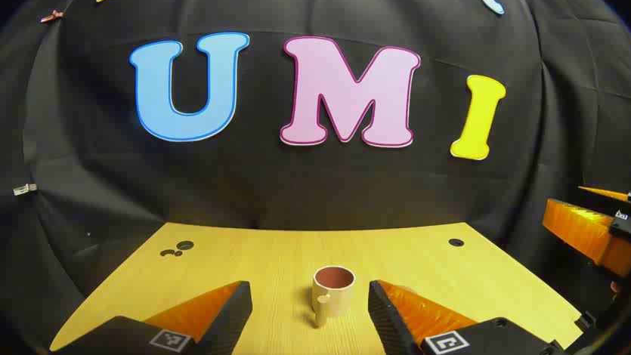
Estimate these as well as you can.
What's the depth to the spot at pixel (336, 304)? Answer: 37.7 centimetres
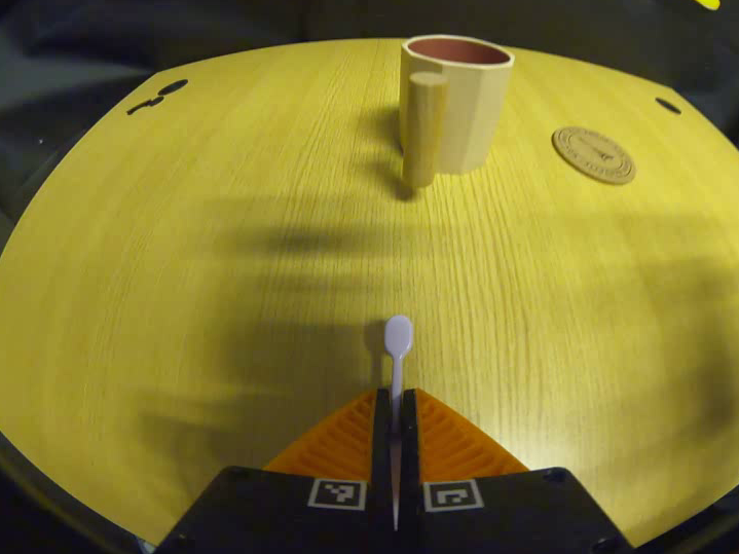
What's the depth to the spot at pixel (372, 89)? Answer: 30.8 centimetres
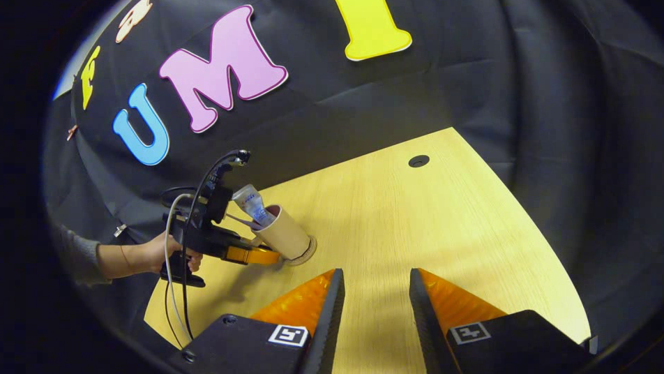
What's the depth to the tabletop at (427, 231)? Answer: 35.3 centimetres
